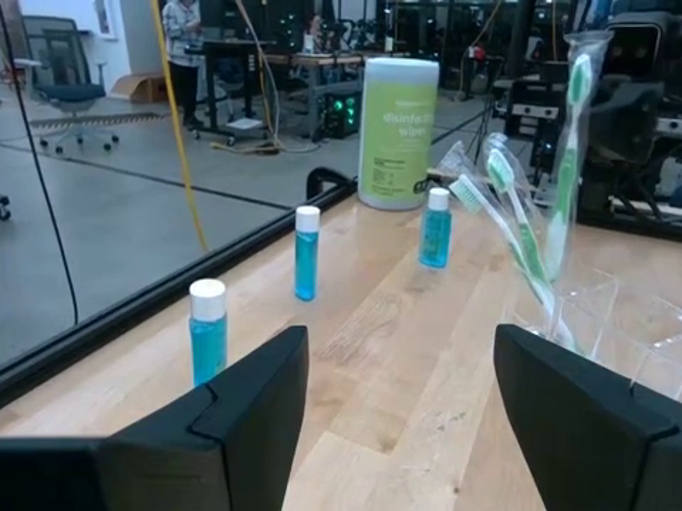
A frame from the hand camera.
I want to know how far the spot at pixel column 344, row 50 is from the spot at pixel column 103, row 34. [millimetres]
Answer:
2810 mm
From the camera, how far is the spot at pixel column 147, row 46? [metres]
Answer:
5.478 m
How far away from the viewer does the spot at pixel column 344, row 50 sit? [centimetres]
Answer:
464.6 cm
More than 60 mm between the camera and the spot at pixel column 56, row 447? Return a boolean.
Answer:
False
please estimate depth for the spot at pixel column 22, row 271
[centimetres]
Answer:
224.1 cm
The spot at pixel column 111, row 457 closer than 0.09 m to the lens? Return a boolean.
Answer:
True
